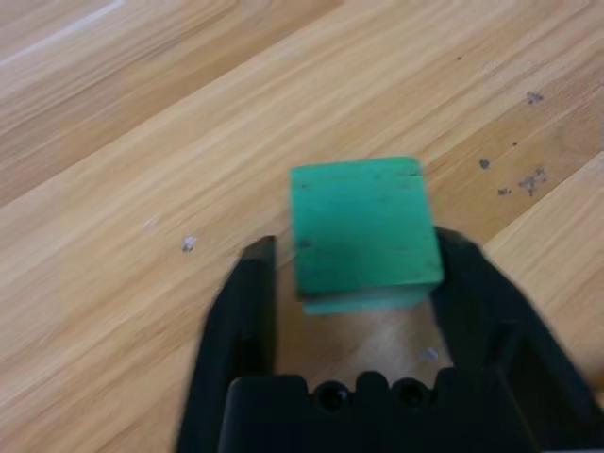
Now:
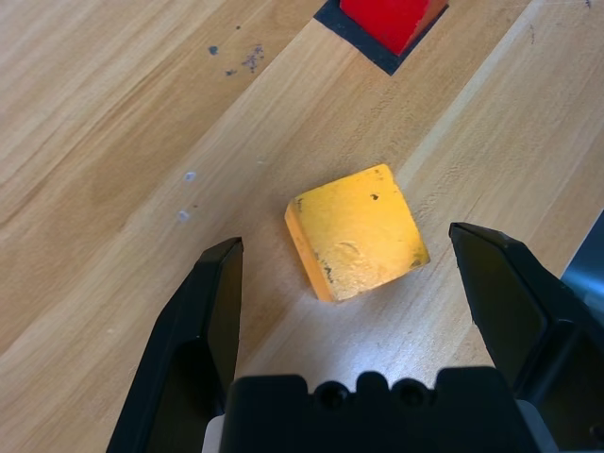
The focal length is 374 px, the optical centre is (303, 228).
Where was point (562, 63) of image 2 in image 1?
out of view
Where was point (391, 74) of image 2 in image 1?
out of view
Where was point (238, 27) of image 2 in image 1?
[515, 144]
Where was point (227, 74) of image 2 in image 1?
[500, 193]
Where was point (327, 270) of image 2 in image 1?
moved
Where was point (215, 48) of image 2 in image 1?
[487, 162]
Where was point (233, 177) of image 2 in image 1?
hidden
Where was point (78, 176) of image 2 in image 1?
hidden
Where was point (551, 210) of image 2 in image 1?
out of view
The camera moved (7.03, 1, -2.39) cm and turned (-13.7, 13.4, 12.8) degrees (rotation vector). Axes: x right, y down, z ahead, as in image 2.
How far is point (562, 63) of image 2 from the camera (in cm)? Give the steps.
In image 1: out of view, so can't triangulate
Estimated depth ≈ 19.4 cm
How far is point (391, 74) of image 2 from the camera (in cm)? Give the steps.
In image 1: out of view, so can't triangulate
Estimated depth ≈ 18.4 cm
